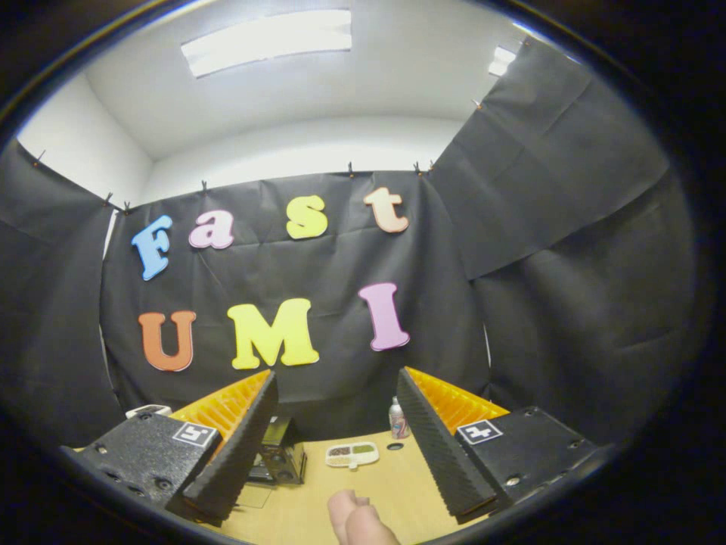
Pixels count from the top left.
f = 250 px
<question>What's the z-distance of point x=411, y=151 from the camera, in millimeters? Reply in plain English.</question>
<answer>Along the camera's viewing axis, point x=411, y=151 is 1781 mm out.</answer>
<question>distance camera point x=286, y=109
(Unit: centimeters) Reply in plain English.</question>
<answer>The distance from the camera to point x=286, y=109 is 162.8 cm.</answer>
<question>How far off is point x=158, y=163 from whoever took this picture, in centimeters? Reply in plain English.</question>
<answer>Relative to the camera, point x=158, y=163 sits at a depth of 149.4 cm.</answer>
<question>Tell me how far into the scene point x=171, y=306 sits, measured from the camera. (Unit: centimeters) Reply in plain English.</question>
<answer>Point x=171, y=306 lies at roughly 81.3 cm from the camera.</answer>
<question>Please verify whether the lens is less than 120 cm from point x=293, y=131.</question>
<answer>Nope</answer>
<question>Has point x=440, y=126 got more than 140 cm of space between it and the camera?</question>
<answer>Yep</answer>
